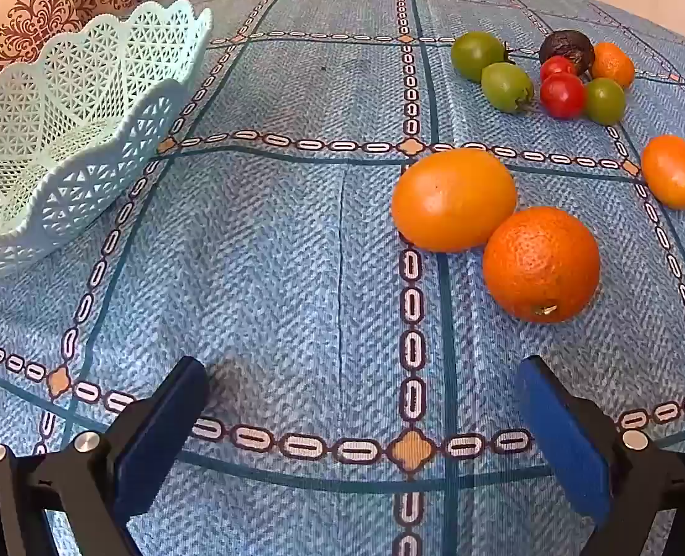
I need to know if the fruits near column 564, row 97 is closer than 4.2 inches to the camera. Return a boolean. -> false
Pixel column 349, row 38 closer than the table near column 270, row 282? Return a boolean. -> false
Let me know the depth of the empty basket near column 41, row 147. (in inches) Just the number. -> 7.3
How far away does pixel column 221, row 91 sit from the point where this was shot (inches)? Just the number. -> 7.9
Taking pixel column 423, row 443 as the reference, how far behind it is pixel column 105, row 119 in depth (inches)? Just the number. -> 3.6
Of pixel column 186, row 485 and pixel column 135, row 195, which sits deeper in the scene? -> pixel column 135, row 195
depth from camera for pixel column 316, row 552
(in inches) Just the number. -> 3.4
